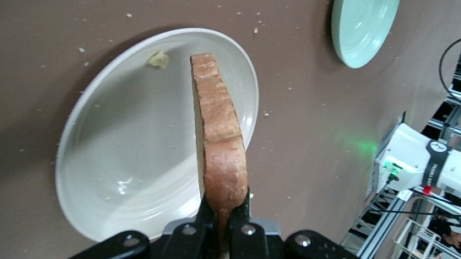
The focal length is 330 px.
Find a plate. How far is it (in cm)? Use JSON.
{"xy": [127, 159], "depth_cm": 27.8}
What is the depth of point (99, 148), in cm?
25.4
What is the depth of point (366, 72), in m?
0.64
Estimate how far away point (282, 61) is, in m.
0.41
